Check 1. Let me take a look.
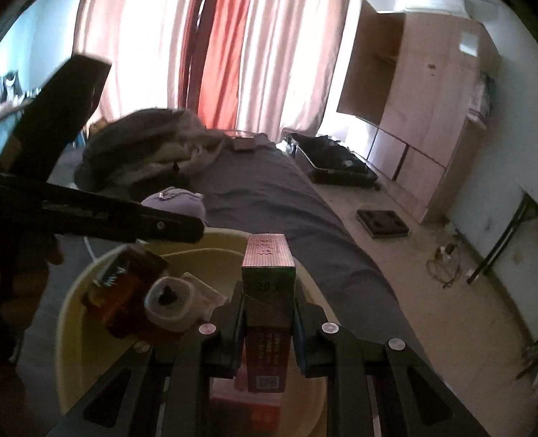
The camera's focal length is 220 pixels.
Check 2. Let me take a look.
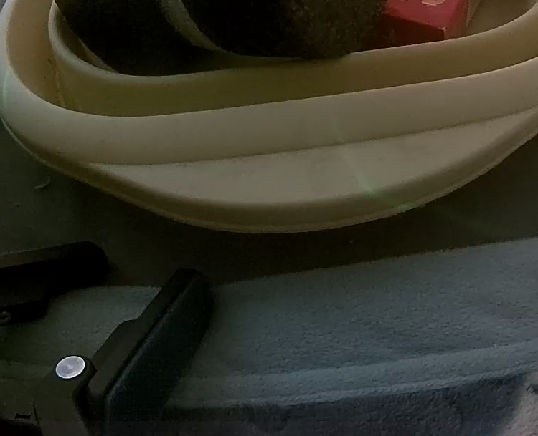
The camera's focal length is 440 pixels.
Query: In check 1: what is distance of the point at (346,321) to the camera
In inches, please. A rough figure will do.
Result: 8
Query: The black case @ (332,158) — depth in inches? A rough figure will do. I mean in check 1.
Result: 61
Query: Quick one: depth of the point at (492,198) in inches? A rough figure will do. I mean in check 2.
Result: 4
